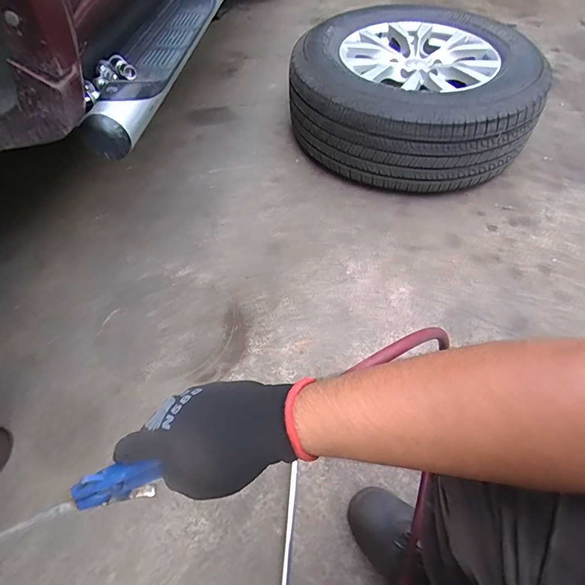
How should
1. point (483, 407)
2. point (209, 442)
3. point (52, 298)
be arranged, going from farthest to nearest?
1. point (52, 298)
2. point (209, 442)
3. point (483, 407)

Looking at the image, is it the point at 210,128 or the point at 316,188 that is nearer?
the point at 316,188

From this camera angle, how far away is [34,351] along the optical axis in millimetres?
865

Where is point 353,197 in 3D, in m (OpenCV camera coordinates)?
(0.172, -0.265, 1.125)

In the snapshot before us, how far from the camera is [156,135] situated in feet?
4.247

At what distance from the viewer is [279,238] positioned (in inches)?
41.32

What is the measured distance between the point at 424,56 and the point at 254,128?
563mm

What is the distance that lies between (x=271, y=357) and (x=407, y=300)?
335mm

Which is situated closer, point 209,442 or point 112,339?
point 209,442

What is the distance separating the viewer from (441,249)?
100.3cm

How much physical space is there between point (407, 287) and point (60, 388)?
2.527 ft

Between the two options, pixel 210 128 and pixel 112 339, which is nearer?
pixel 112 339

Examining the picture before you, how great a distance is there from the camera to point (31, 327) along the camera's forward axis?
2.965 ft

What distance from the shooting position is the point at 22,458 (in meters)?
0.744

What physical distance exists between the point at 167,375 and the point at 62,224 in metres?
0.546

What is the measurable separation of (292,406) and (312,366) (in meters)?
0.574

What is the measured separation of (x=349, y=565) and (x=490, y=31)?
53.63 inches

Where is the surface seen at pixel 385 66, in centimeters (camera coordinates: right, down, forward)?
(26.1, -63.2, 113.1)

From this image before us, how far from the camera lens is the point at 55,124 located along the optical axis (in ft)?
1.698

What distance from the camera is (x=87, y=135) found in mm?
602

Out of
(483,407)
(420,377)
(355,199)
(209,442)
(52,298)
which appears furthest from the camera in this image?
(355,199)

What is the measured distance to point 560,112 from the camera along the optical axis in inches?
50.39

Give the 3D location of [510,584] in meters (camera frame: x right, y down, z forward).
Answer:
(0.173, 0.231, 0.313)
